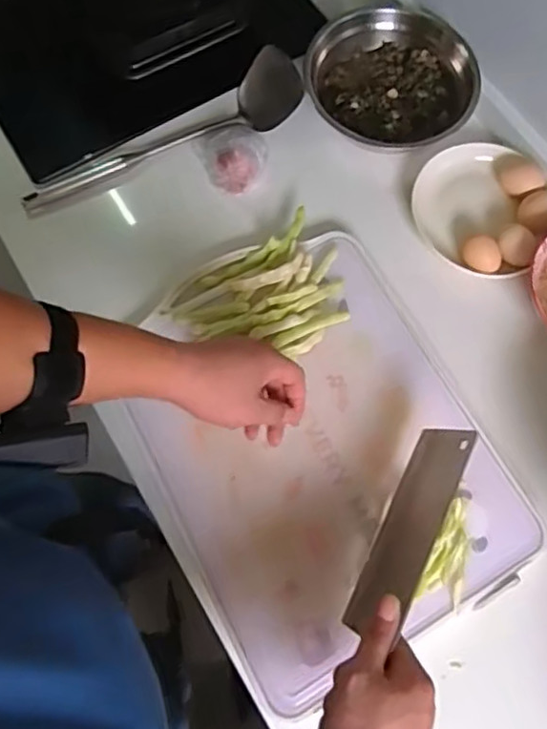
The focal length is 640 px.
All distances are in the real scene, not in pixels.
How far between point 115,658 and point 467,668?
0.383 m

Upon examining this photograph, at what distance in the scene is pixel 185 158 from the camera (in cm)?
78.1

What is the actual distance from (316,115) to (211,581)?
1.761ft

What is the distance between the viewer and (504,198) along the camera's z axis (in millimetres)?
748

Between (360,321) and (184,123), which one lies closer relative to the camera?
(360,321)

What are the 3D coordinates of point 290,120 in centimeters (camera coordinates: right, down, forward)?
(2.1, -30.4, 76.4)

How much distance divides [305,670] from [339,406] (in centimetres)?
24.6

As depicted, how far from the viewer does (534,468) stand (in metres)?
0.679

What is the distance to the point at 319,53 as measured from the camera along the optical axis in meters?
0.749

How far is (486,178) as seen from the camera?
0.755 m

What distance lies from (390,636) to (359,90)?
24.68 inches

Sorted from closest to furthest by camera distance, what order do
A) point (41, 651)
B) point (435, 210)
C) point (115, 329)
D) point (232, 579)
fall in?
point (41, 651) < point (115, 329) < point (232, 579) < point (435, 210)

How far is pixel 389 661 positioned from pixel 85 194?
599 mm

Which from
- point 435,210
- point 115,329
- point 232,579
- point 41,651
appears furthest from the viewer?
point 435,210

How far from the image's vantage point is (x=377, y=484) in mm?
658

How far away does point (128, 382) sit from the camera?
0.488 metres

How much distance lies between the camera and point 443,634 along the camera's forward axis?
630mm

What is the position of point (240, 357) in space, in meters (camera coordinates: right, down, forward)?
(-0.028, -0.008, 0.542)

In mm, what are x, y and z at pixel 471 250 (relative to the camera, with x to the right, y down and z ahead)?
(227, -132, 712)

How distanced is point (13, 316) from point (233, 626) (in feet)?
1.236

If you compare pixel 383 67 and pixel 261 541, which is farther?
pixel 383 67

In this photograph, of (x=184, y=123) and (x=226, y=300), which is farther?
(x=184, y=123)

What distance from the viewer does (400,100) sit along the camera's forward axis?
0.771m
